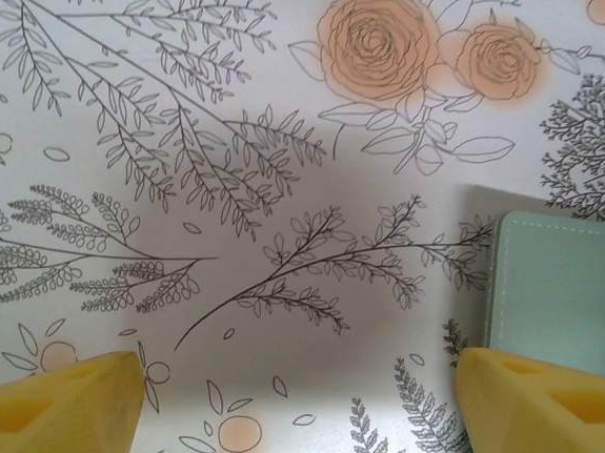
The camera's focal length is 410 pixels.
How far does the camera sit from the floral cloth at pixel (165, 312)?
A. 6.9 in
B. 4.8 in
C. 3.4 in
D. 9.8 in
B
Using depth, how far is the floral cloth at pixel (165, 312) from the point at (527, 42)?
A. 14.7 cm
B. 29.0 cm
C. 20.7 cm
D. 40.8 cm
A
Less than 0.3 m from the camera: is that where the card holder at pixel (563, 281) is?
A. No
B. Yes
B
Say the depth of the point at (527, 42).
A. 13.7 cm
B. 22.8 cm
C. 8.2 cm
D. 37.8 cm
A
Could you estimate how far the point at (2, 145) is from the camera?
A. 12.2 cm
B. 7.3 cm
A
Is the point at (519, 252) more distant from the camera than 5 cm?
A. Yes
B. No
A
